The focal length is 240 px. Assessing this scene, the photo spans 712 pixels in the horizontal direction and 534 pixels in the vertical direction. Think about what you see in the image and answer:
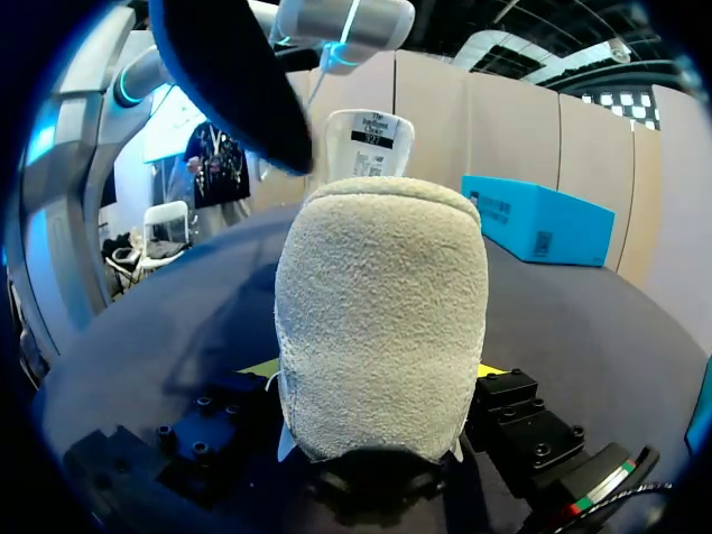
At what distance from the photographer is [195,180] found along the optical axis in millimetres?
1199

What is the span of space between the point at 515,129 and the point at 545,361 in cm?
197.7

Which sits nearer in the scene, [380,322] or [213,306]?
[380,322]

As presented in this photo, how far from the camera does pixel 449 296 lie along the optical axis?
6.1cm

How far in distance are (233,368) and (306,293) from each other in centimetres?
12.7

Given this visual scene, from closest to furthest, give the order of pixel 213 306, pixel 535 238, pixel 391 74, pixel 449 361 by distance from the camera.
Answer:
pixel 449 361
pixel 213 306
pixel 535 238
pixel 391 74

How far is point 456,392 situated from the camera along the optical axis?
0.191 ft

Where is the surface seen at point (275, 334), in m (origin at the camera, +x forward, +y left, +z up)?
(0.183, 0.068, -0.056)

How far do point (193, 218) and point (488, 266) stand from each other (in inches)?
83.39

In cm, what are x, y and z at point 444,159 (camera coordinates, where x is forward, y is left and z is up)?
(154.1, -64.6, 80.4)

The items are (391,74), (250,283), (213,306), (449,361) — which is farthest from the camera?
(391,74)

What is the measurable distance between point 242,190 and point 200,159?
388 mm

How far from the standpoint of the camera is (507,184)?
1.263ft

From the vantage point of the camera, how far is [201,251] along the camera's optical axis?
0.379m

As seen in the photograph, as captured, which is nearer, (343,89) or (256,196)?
(343,89)

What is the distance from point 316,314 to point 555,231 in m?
0.456

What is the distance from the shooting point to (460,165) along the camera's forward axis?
156.4cm

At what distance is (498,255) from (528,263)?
0.061 m

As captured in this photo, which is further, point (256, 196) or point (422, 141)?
point (256, 196)

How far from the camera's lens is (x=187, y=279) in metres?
0.272

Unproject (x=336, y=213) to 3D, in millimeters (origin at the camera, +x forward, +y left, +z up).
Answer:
(64, 5, 15)

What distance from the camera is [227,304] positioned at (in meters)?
0.221

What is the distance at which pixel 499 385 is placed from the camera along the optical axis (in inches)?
2.55
